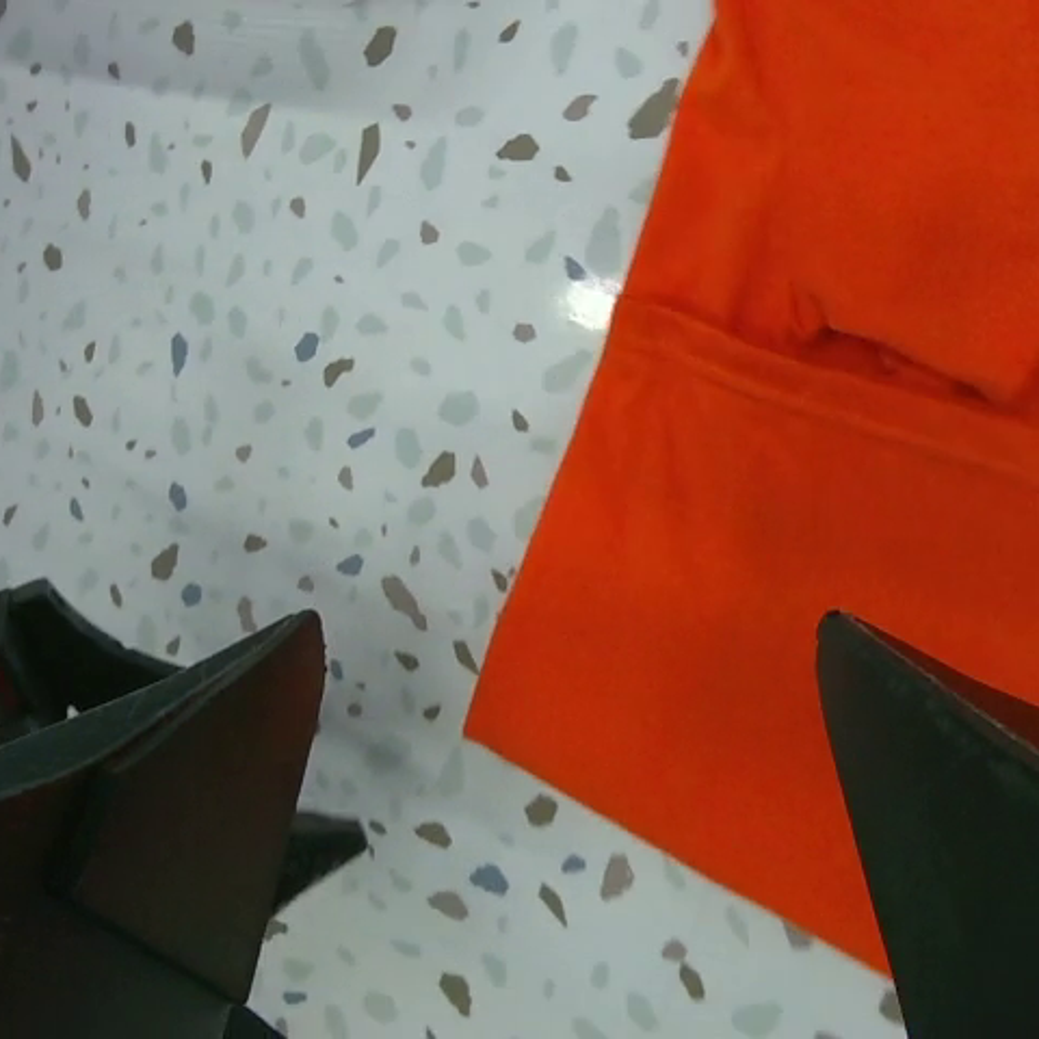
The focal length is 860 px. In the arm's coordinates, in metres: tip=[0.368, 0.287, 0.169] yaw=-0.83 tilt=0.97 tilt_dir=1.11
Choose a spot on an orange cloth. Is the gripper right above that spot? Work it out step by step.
Orange cloth: pixel (921, 384)
Spot straight below the gripper: (784, 584)
Offset right in the picture ≈ 0.043 m
Offset up in the picture ≈ 0.064 m
Picture right, in the arm's axes = (cos(yaw), sin(yaw)) = (cos(-0.83), sin(-0.83)) = (0.675, -0.738)
Picture up, in the arm's axes = (-sin(yaw), cos(yaw)) = (0.738, 0.675)
Move = offset right × picture right + offset up × picture up = 0.043 × (0.675, -0.738) + 0.064 × (0.738, 0.675) = (0.076, 0.011) m
Goal = tip + move = (0.368, 0.287) + (0.076, 0.011) = (0.444, 0.298) m
Distance to move = √(0.076² + 0.011²) = 0.077 m
Lined up (within 0.02 m)? 0.077 ≥ 0.02, so no
